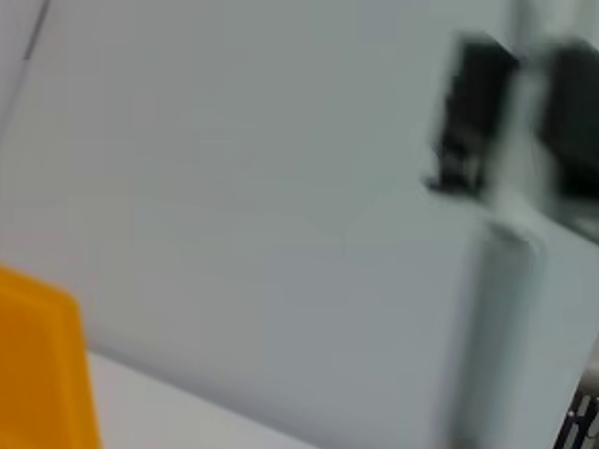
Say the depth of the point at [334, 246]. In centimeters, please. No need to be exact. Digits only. 77
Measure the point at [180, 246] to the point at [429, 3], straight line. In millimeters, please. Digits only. 218
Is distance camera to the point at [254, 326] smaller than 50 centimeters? no
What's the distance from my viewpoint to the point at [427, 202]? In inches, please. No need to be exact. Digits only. 30
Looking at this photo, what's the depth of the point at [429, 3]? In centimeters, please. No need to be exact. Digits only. 74
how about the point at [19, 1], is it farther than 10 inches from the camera yes
